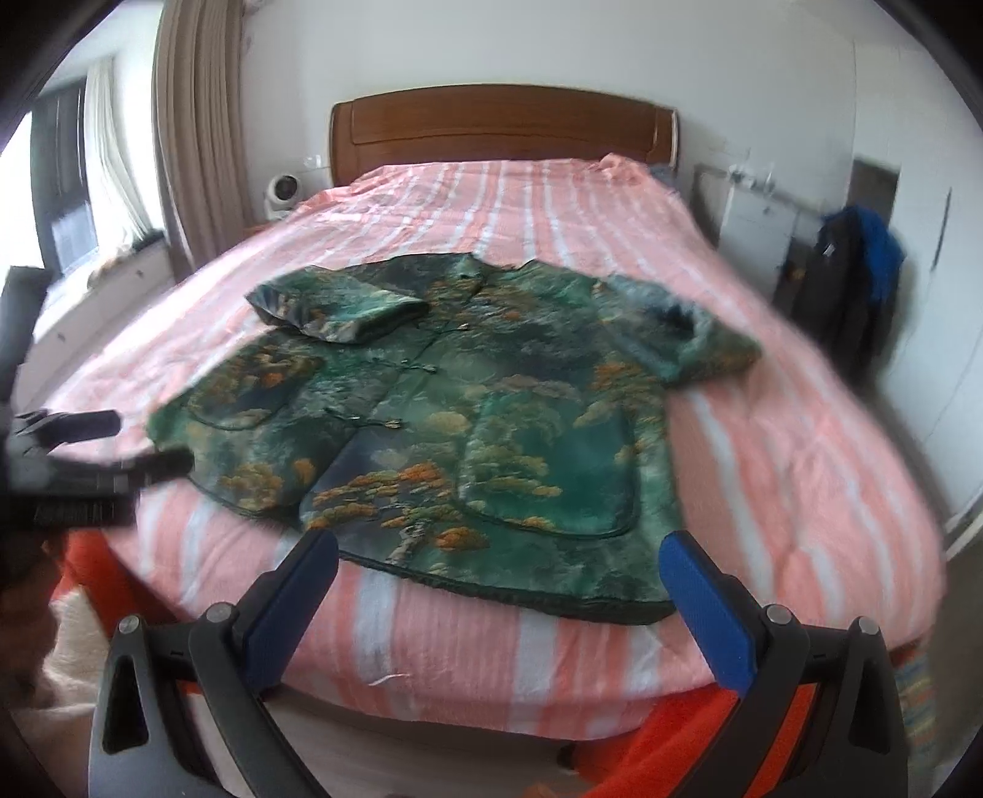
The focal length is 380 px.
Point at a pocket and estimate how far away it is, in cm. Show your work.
Pixel: (544, 464)
Opposite edges: (464, 452), (635, 475)
Size in pixels = √((635 − 464)² + (475 − 452)²) = 173 px
True size ≈ 15.2 cm
Distance from the camera = focal length × true size ÷ size in pixels = 380 × 15.2 ÷ 173 = 33.4 cm
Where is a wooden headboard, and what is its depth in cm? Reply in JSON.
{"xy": [486, 120], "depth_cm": 144.1}
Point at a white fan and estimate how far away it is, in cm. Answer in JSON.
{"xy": [281, 197], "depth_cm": 163.5}
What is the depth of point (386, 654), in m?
0.238
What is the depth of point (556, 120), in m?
1.401
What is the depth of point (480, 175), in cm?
139.7
